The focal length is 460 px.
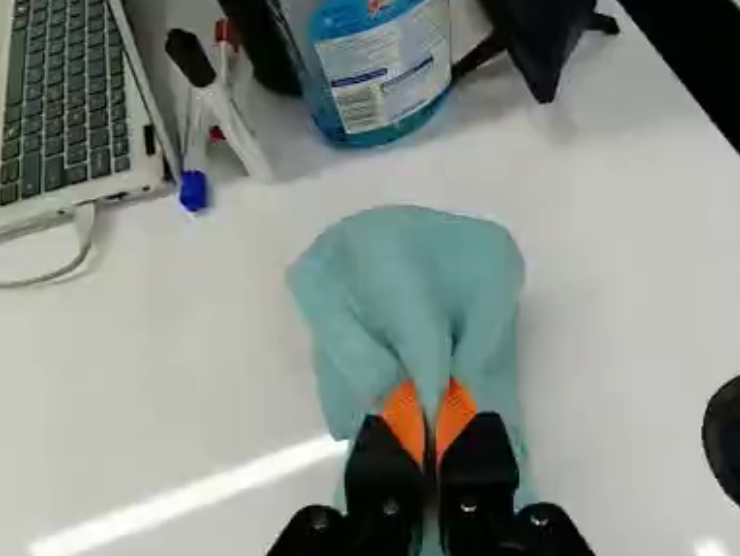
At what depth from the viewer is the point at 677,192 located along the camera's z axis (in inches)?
12.37

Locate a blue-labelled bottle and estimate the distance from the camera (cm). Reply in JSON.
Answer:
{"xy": [374, 26], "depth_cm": 28.8}

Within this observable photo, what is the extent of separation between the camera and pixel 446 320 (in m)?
0.20

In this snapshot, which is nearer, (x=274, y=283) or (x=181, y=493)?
(x=181, y=493)

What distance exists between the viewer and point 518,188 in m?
0.34

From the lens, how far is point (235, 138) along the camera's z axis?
334 mm

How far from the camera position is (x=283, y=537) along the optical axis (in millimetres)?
118

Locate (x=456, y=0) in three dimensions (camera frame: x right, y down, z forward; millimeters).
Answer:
(79, -247, 430)

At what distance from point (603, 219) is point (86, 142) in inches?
15.80

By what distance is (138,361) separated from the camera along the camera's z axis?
0.33m

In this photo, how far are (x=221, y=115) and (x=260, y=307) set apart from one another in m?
0.12

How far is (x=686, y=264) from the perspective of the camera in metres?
0.29

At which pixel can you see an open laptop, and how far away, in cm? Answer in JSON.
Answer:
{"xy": [57, 86], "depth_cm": 43.7}

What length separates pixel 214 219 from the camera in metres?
0.37

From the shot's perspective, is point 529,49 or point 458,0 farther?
point 458,0

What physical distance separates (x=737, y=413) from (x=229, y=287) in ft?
1.11

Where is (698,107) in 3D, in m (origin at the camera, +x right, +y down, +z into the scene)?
(0.256, -0.134, 0.343)

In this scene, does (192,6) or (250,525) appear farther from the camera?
(192,6)

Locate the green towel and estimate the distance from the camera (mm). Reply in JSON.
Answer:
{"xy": [405, 281], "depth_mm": 201}

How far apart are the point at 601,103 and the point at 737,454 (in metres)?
0.27
